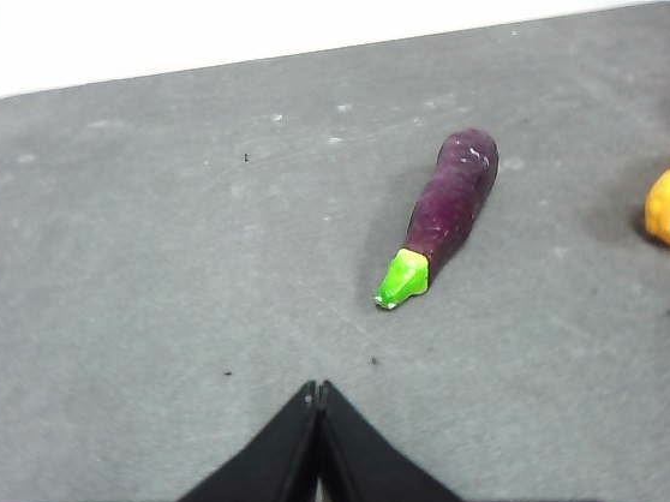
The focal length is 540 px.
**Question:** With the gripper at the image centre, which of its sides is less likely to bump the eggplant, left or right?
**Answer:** Left.

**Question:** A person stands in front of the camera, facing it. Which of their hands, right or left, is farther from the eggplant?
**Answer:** Right.

